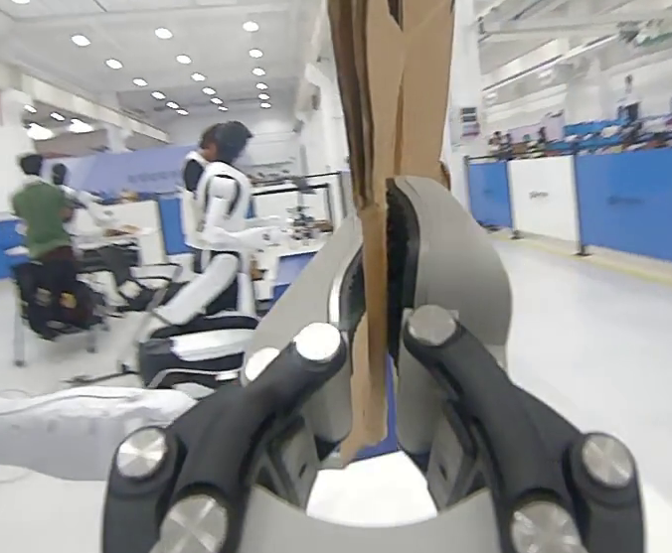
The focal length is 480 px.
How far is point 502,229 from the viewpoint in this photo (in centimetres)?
623.8

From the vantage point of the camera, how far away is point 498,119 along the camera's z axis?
6.48m

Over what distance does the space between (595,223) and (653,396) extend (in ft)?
9.53

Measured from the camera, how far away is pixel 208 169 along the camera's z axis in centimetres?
255.5

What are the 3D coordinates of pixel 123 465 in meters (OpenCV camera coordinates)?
(-0.031, 0.028, 0.076)

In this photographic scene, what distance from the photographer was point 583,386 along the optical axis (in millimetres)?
2507

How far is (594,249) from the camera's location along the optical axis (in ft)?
16.29

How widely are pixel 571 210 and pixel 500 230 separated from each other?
4.151 ft

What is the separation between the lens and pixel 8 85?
627.2 centimetres

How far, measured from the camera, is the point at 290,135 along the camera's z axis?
22.746 feet

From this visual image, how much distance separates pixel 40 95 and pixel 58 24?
3.433ft

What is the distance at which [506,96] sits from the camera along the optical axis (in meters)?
6.40

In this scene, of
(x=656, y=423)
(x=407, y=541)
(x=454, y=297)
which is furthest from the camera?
(x=656, y=423)

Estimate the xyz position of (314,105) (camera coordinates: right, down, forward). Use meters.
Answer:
(-0.232, -2.502, 6.830)

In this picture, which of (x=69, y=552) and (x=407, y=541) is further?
(x=69, y=552)

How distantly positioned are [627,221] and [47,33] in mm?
7416

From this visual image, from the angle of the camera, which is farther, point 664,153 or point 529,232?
point 529,232

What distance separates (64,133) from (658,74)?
7.56m

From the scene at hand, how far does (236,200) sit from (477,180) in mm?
4650

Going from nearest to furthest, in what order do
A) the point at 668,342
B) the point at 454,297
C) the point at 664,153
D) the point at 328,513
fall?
1. the point at 454,297
2. the point at 328,513
3. the point at 668,342
4. the point at 664,153

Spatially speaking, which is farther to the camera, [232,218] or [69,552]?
[232,218]

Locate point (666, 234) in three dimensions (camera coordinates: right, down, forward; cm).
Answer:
(292.8, -35.2, 399.0)

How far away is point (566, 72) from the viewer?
5711 mm
